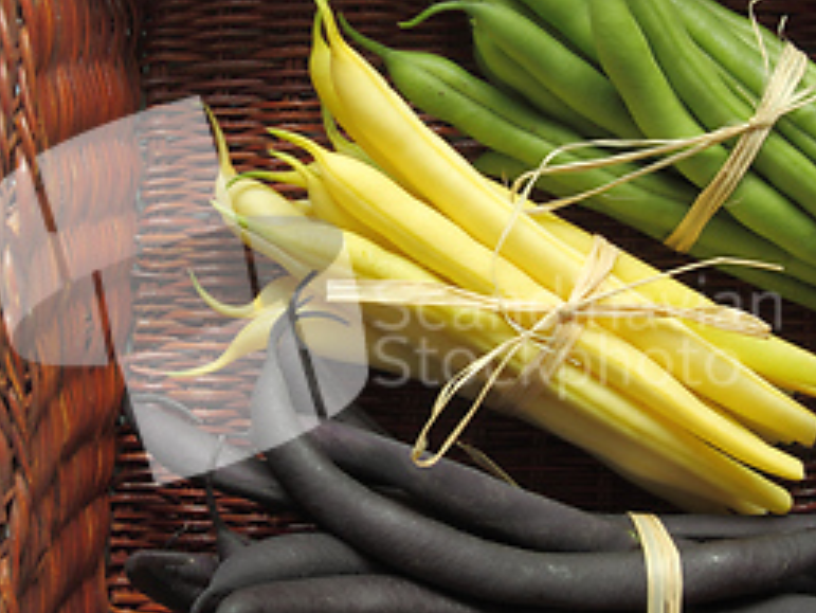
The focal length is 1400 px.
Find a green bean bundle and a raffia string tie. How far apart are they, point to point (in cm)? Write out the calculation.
Green bean bundle: at (700, 90), depth: about 27.6 cm
Raffia string tie: at (531, 331), depth: about 26.9 cm
Offset in the image plane: about 5.8 cm
Depth offset = 27.6 - 26.9 = 0.7 cm
Straight-line distance = sqrt(offset in the image plane^2 + depth offset^2) = sqrt(5.8^2 + 0.7^2) = 5.8 cm
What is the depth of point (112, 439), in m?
0.30
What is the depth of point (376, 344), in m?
0.28
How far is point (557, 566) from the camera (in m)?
0.26
